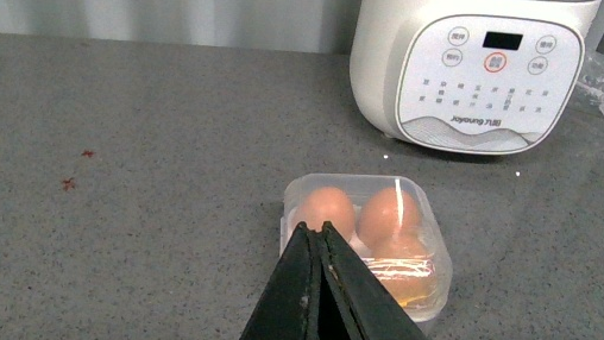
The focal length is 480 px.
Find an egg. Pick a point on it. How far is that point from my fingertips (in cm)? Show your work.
Where the fingertips would meet: pixel (306, 240), depth ≈ 10.2 cm
Egg: pixel (327, 203), depth ≈ 31.5 cm
Forward = object depth - fingertip depth = 31.5 - 10.2 = 21.3 cm
Right of the fingertips ≈ 3.3 cm
Down from the fingertips ≈ 2.1 cm
Straight-line distance = √(forward² + right² + down²) = √(21.3² + 3.3² + 2.1²) = 21.7 cm
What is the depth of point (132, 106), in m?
0.541
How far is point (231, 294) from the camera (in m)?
0.318
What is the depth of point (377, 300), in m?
0.074
